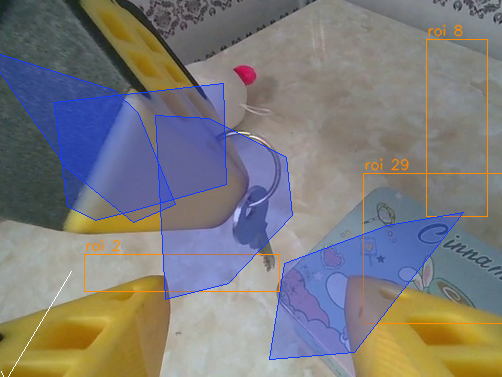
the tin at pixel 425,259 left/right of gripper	right
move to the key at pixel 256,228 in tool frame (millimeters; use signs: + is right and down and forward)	+0, -8, +17
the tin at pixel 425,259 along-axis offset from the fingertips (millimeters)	130
